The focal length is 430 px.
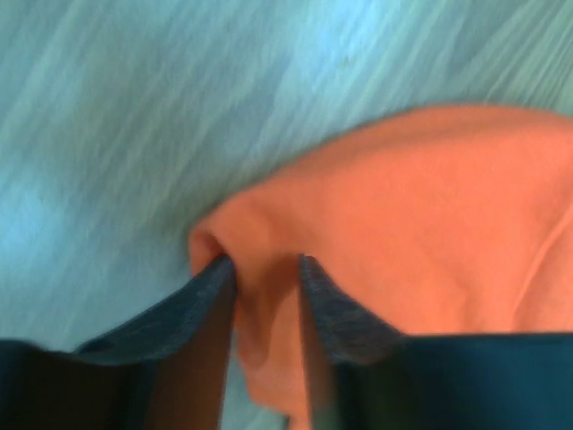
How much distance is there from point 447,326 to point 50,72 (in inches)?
6.96

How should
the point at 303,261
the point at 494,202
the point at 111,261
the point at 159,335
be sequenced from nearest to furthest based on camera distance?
the point at 159,335, the point at 303,261, the point at 111,261, the point at 494,202

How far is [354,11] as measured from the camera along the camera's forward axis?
6.21 inches

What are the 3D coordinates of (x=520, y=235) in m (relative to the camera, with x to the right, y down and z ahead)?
(0.100, 0.009, 0.183)

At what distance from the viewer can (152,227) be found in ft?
0.51

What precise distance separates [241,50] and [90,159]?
0.207ft

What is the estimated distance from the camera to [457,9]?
0.562ft

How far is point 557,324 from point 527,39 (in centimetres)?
12.7

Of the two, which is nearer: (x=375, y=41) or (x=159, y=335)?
(x=159, y=335)

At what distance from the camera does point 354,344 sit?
7.3 centimetres

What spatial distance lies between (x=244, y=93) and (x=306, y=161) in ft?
0.11

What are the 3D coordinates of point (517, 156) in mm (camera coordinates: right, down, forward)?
(95, -24, 176)

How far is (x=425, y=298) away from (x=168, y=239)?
10.7cm

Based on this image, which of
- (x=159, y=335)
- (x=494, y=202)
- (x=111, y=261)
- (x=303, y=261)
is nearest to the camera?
(x=159, y=335)

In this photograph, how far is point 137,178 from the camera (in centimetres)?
14.9

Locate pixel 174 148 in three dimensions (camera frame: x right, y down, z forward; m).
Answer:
(-0.039, -0.023, 0.151)

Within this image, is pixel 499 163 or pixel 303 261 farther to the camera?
pixel 499 163

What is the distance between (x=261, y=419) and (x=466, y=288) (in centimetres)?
11.1

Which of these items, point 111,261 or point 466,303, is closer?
point 111,261

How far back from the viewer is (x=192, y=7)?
139 millimetres

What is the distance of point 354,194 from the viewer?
0.16 m

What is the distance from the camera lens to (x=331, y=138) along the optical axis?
17.0 centimetres

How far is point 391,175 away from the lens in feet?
0.55
